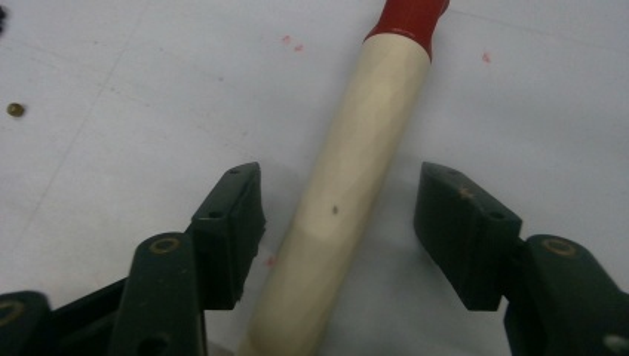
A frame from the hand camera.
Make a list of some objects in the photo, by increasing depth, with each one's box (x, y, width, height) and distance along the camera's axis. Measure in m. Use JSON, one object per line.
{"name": "wooden rolling pin", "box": [237, 0, 211, 356], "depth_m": 0.092}
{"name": "small brown bead", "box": [6, 102, 19, 15], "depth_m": 0.121}

